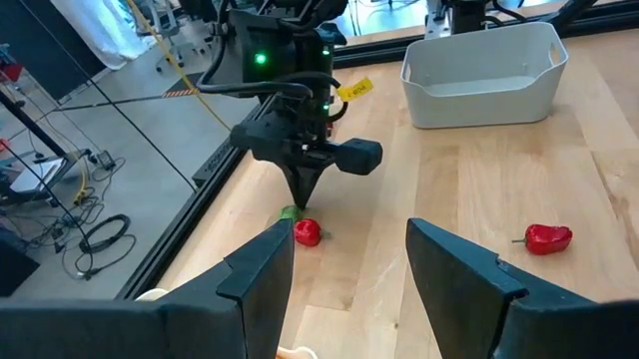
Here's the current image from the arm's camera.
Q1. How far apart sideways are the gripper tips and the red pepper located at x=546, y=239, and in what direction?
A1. Looks like 18.9 cm to the right.

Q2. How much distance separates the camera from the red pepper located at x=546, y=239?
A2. Maybe 28.5 cm.

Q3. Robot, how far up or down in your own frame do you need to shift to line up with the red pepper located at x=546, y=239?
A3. 8.9 cm down in the tool frame.

